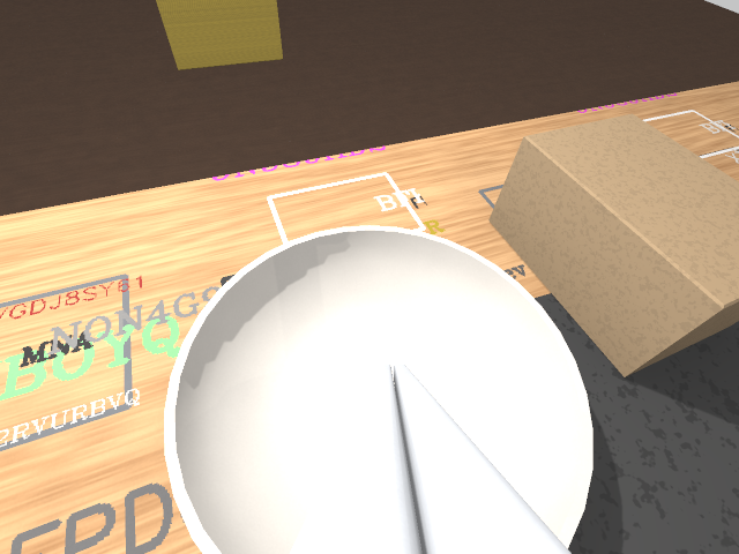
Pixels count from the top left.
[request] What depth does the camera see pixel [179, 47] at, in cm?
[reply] Around 203.3 centimeters.
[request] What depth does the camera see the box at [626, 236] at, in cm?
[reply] Around 14.2 centimeters.
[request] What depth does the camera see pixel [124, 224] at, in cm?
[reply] Around 19.9 centimeters.
